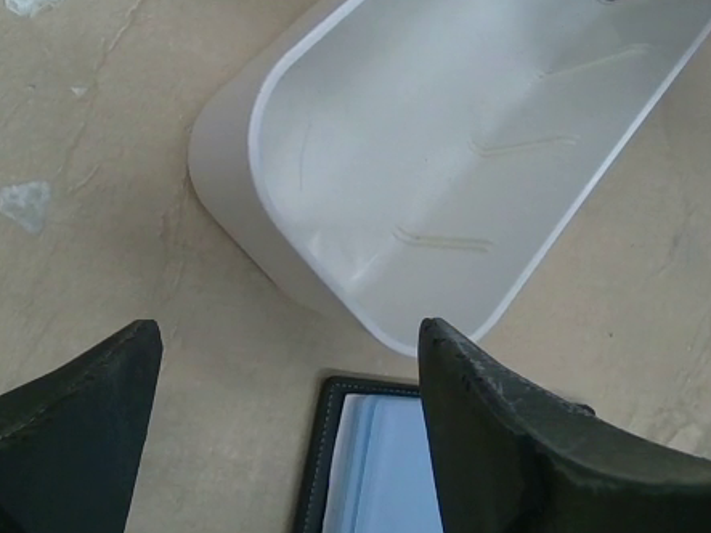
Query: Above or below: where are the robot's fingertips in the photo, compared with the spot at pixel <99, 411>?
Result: above
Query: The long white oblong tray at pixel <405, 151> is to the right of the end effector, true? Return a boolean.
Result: true
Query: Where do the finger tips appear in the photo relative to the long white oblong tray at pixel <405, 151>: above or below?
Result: below
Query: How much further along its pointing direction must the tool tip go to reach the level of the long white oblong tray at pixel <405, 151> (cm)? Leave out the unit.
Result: 12.5
